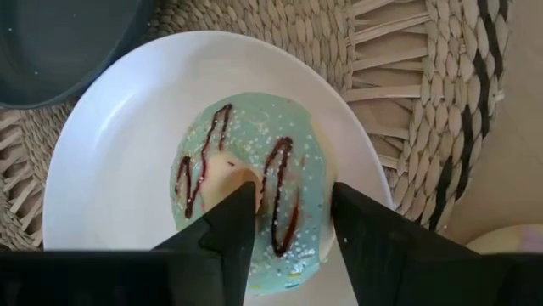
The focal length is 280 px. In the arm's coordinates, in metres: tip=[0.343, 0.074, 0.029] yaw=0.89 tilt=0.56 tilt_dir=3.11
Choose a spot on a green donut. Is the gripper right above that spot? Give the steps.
Green donut: at (293, 174)
Where the gripper would land: (297, 198)
Gap right in the image ≈ 0.002 m
Gap up in the image ≈ 0.009 m
Image right, in the arm's axes = (cos(yaw), sin(yaw)) = (cos(0.89), sin(0.89)) = (0.629, 0.777)
Image up, in the arm's axes = (-sin(yaw), cos(yaw)) = (-0.777, 0.629)
Move = gap right × image right + gap up × image up = 0.002 × (0.629, 0.777) + 0.009 × (-0.777, 0.629) = (-0.006, 0.007) m
New position = tip + move = (0.343, 0.074) + (-0.006, 0.007) = (0.337, 0.081) m
Length of the move = √((-0.006)² + 0.007²) = 0.009 m
Lined up (within 0.02 m)? 0.009 < 0.02, so yes
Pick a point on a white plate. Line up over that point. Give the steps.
White plate: at (111, 144)
Where the gripper would land: (297, 198)
Gap right in the image ≈ -0.125 m
Gap up in the image ≈ 0.027 m
Image right, in the arm's axes = (cos(yaw), sin(yaw)) = (cos(0.89), sin(0.89)) = (0.629, 0.777)
Image up, in the arm's axes = (-sin(yaw), cos(yaw)) = (-0.777, 0.629)
Move = gap right × image right + gap up × image up = -0.125 × (0.629, 0.777) + 0.027 × (-0.777, 0.629) = (-0.100, -0.080) m
New position = tip + move = (0.343, 0.074) + (-0.100, -0.080) = (0.243, -0.006) m
Length of the move = √((-0.100)² + (-0.080)²) = 0.128 m
Lined up already (within 0.02 m)? 0.128 ≥ 0.02, so no
